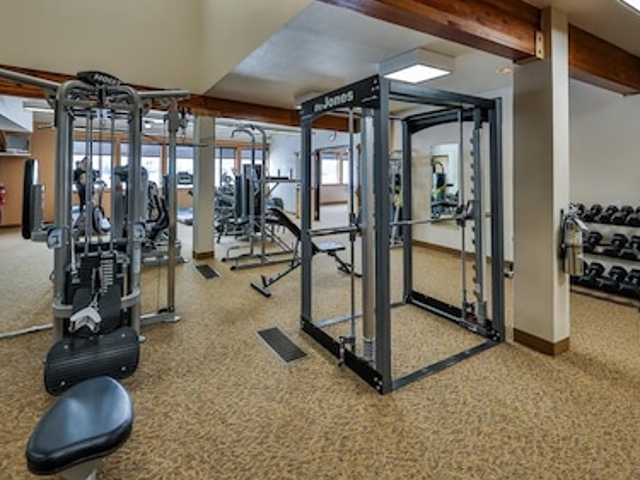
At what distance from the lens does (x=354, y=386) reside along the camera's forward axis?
2.72 m

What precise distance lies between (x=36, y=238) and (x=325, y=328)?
8.47ft

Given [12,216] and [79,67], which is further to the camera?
[12,216]

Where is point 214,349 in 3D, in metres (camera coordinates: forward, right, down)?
(3.26, -0.89, 0.88)

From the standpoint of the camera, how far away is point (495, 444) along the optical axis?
2172mm

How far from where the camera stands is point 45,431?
1589 mm

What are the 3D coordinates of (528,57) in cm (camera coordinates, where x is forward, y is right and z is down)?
(289, 170, -151)

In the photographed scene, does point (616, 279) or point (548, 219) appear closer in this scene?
point (548, 219)

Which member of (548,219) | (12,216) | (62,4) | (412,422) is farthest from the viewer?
(12,216)

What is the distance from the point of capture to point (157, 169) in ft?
39.2

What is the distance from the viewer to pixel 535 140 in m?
3.01

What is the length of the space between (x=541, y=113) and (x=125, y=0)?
5.12 m

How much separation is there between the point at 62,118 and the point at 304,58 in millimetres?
2467

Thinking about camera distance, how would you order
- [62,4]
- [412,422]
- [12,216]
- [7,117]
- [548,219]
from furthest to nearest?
[12,216]
[7,117]
[62,4]
[548,219]
[412,422]

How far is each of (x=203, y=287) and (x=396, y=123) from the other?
5182 millimetres

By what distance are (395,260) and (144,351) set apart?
4433 millimetres

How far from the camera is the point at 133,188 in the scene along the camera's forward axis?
3.08m

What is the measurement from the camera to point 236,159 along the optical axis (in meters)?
13.0

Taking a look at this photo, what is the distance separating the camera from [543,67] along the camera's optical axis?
2884mm

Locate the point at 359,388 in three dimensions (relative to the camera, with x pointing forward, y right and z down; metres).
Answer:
(2.70, 0.27, 0.98)

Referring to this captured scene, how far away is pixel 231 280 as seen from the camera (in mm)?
5331

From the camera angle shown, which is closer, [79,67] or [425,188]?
[79,67]

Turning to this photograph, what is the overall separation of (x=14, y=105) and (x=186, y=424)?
24.3 feet
